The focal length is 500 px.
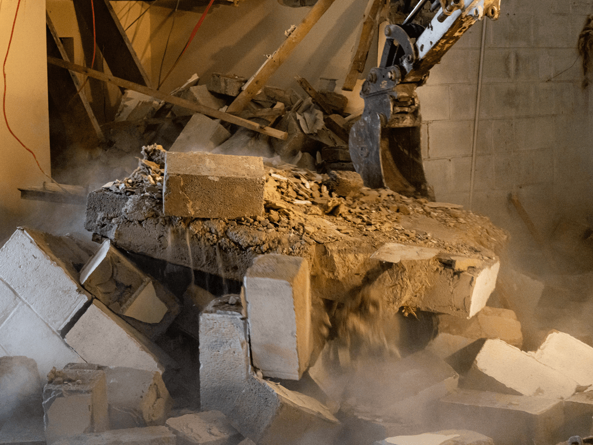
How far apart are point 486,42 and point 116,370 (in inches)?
219

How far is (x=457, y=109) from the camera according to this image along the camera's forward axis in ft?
19.9

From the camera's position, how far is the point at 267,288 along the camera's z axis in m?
2.48

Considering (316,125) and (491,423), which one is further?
(316,125)

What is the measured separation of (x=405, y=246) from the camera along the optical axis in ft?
10.6

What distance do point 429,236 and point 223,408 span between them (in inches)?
72.0

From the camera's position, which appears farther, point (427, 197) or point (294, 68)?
point (294, 68)

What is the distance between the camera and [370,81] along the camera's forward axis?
4.40 m

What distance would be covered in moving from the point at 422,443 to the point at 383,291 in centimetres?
101

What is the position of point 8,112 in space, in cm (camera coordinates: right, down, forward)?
(-267, -102, 465)

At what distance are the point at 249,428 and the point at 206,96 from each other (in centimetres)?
506

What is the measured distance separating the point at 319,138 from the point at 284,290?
4069 mm

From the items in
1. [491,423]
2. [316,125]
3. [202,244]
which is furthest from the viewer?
[316,125]

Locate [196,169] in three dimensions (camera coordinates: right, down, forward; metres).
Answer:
(-0.63, -0.34, 3.15)

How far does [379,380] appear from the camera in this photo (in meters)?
3.07

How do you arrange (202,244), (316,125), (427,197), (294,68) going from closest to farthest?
(202,244) < (427,197) < (316,125) < (294,68)

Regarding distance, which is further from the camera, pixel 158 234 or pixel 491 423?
pixel 158 234

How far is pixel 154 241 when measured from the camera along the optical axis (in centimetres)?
326

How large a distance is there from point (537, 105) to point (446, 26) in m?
3.66

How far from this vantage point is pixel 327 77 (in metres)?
7.31

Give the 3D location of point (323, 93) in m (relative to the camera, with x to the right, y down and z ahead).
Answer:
(0.37, -1.74, 6.79)

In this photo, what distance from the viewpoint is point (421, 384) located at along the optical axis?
2.91 meters

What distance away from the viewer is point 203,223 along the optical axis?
324cm
